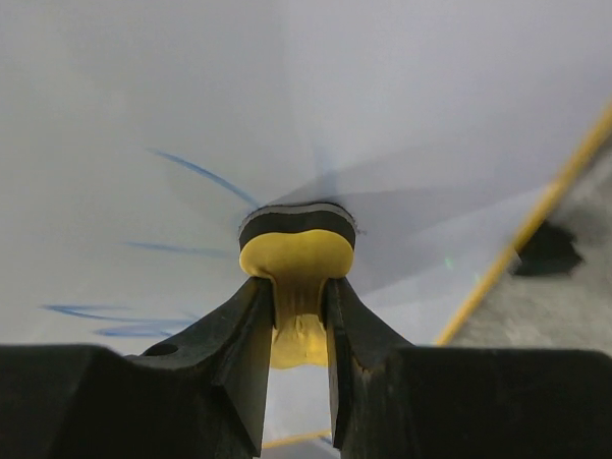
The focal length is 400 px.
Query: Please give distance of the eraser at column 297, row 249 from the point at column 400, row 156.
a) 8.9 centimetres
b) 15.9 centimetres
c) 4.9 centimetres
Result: c
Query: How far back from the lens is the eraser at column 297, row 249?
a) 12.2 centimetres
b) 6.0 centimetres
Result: a
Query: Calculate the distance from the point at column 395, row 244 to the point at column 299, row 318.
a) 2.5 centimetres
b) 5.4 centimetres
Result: b
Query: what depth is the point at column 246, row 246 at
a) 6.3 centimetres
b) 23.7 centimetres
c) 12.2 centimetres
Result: c
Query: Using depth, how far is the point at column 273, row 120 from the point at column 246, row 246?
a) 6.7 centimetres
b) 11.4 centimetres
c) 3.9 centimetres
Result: c
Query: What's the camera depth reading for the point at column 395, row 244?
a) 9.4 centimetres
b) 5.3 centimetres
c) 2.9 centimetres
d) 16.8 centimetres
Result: d
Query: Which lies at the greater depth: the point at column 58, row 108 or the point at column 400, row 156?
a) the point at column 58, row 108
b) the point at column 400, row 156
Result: b
